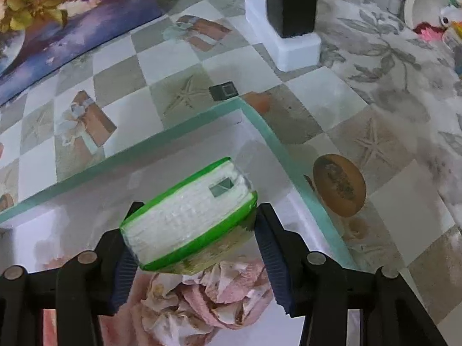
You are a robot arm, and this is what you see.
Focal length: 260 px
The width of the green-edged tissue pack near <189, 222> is 1.0 inches.
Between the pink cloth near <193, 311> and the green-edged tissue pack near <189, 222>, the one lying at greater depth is the pink cloth.
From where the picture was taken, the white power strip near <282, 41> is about 9.3 inches away.
